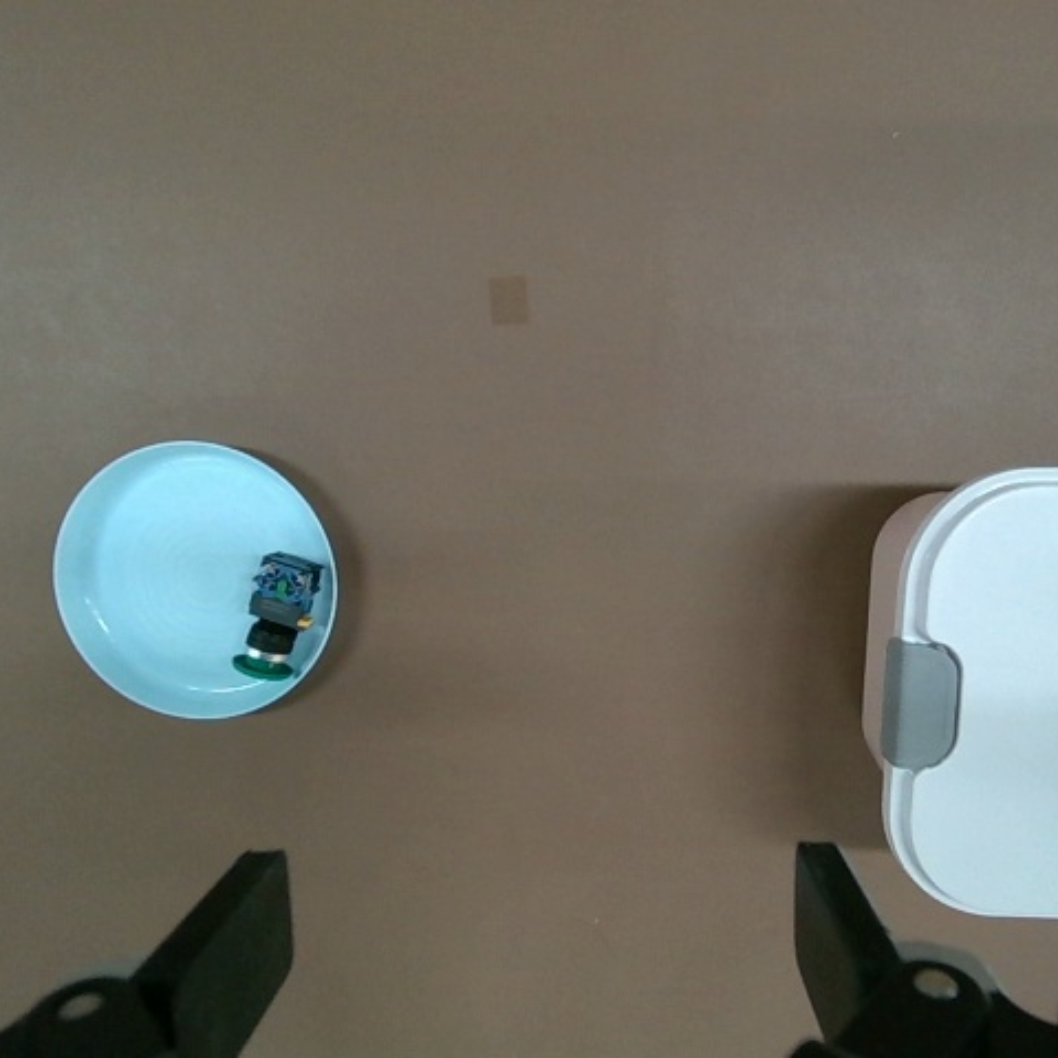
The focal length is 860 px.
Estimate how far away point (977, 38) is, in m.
0.529
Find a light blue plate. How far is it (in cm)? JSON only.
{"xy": [166, 534], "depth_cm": 56.8}
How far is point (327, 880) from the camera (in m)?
0.606
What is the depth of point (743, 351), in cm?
55.6
